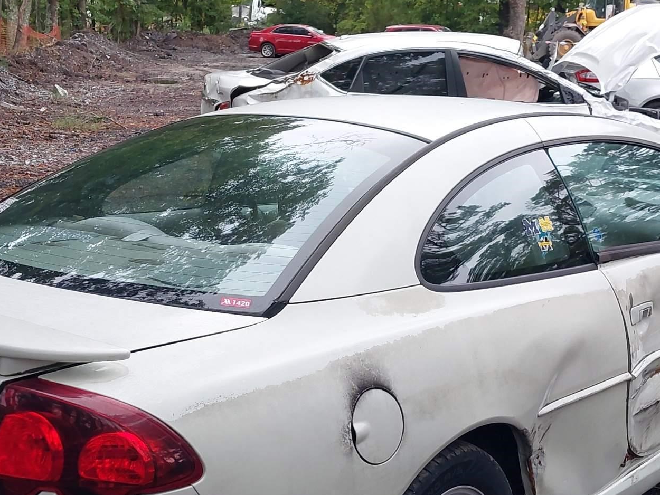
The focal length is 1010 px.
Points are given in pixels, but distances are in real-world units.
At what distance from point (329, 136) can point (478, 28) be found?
49.0 m

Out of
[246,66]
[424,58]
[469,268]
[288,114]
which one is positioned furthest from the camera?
[246,66]

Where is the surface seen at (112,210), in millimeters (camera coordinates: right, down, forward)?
(-632, -104, 2954)

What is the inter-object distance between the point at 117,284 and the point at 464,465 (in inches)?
38.5

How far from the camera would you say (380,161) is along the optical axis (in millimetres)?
2875

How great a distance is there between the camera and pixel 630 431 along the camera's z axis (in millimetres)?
3188

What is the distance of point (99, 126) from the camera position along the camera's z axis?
53.4ft

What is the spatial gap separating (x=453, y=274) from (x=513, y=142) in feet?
2.07

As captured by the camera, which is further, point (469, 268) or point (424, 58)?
point (424, 58)

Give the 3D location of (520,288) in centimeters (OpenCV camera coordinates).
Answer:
(53, 12, 286)

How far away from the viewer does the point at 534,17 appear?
50352mm

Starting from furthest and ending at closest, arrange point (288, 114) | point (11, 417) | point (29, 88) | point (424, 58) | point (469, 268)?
point (29, 88)
point (424, 58)
point (288, 114)
point (469, 268)
point (11, 417)

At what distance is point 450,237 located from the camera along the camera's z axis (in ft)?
9.21

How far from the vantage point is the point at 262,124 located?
3.36m

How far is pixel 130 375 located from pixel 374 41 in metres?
9.02

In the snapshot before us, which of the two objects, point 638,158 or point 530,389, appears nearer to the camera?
point 530,389

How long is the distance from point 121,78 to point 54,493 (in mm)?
28233

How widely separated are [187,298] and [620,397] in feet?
4.82

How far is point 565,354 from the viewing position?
285 cm

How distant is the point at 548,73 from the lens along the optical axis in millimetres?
10285

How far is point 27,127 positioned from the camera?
15525 millimetres

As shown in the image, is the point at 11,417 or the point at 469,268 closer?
the point at 11,417

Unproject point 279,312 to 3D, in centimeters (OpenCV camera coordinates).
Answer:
(-12, 15, 233)
